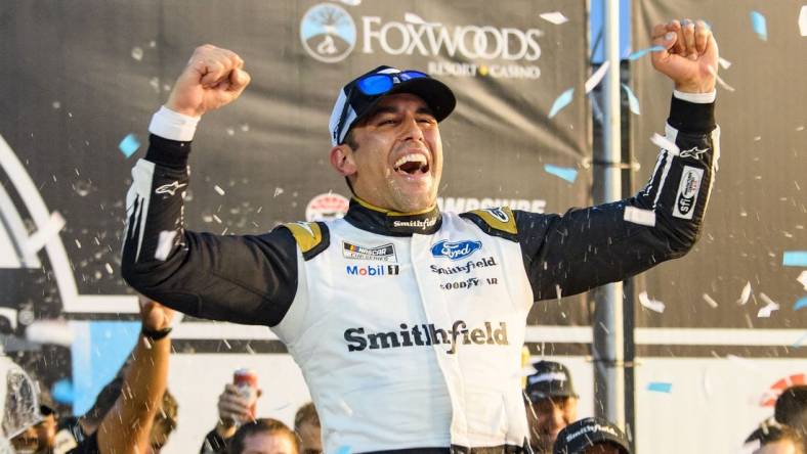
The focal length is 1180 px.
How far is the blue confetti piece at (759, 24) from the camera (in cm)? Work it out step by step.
Edges: (757, 11), (762, 39)
True size ≈ 13.4 cm
Apparent size = √((762 - 757)² + (39 - 11)²) = 28 px
Distance from the camera = focal length · true size / apparent size = 1180 · 13.4 / 28 = 564.7 cm
